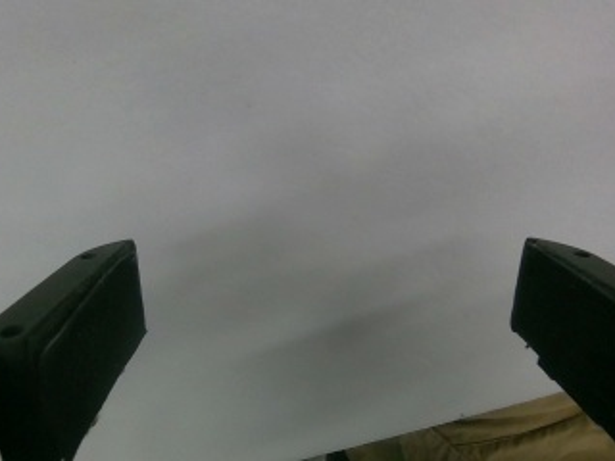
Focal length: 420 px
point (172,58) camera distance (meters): 0.134
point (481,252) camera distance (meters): 0.165
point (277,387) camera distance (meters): 0.170
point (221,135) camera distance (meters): 0.142
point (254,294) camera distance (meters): 0.158
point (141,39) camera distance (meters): 0.132
